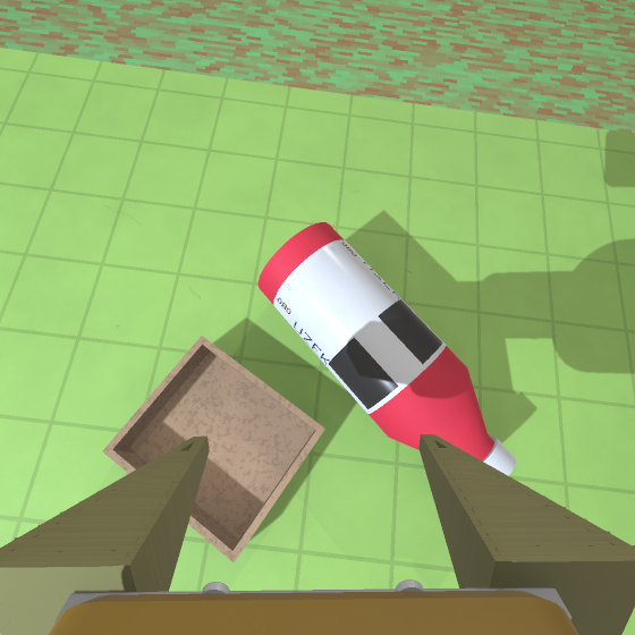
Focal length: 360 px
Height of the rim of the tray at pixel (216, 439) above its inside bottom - 2.1 centimetres
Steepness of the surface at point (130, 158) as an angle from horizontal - 0 degrees
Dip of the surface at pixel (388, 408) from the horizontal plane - 53 degrees
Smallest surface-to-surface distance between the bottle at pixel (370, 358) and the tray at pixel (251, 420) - 2.3 centimetres
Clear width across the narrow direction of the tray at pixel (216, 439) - 7.3 centimetres
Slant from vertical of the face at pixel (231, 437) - 90 degrees
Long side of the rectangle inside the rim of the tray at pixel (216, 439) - 8.4 centimetres
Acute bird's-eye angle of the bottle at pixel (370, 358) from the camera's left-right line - 49 degrees
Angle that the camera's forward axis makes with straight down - 17 degrees
